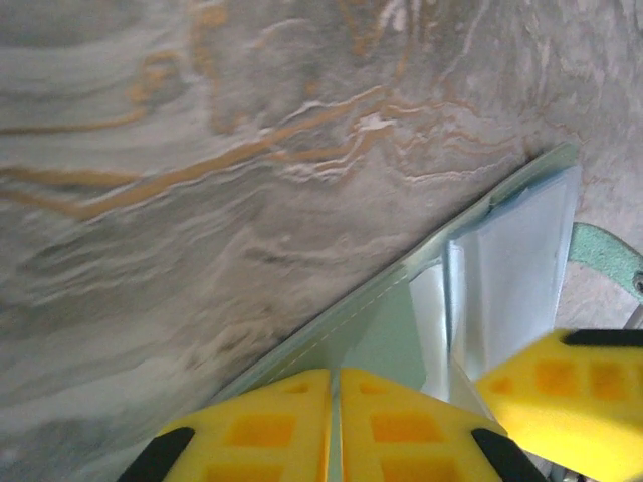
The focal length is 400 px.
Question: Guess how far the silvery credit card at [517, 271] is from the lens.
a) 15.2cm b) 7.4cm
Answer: a

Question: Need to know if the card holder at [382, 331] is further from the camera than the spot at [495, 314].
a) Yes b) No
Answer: b

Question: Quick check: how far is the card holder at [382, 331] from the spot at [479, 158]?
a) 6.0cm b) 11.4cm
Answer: a

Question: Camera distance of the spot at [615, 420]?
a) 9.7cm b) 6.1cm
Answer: a

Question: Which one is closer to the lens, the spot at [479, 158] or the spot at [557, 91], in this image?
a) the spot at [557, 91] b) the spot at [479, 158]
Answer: b

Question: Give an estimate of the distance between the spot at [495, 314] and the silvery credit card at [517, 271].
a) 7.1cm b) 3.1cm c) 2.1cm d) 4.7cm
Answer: c

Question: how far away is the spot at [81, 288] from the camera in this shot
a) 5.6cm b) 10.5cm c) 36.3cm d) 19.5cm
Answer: a

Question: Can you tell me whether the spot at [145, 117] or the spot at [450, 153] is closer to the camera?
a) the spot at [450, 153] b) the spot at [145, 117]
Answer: b

